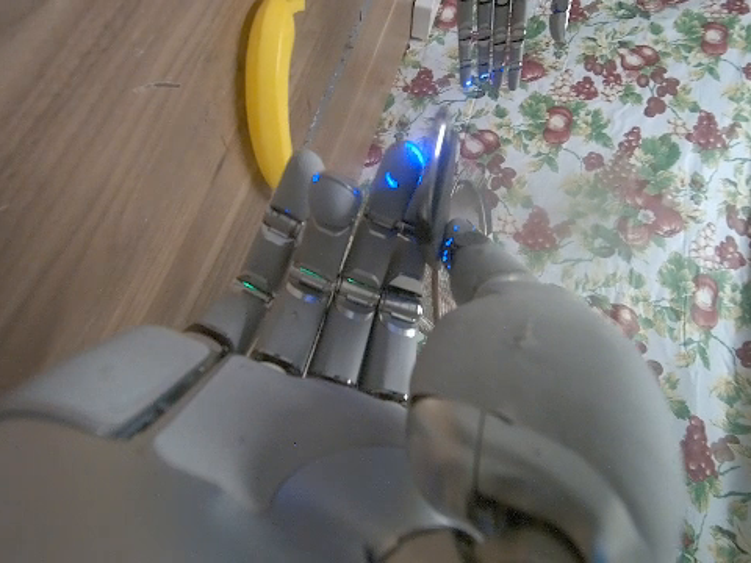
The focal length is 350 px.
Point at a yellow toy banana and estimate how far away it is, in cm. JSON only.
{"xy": [268, 91], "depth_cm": 28.1}
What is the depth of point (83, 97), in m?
0.172
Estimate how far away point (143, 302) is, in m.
0.243
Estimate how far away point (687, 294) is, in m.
0.630
